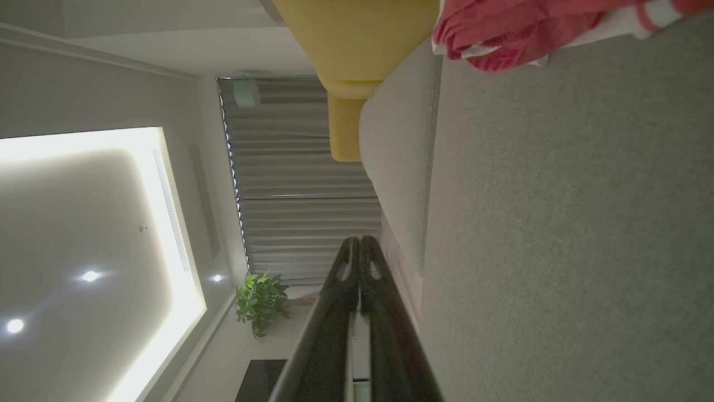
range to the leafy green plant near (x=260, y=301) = 3.3 metres.
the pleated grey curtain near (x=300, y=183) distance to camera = 3.7 metres.
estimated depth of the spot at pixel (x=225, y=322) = 3.4 metres.
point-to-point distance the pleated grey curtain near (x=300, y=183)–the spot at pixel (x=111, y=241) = 2.1 metres.
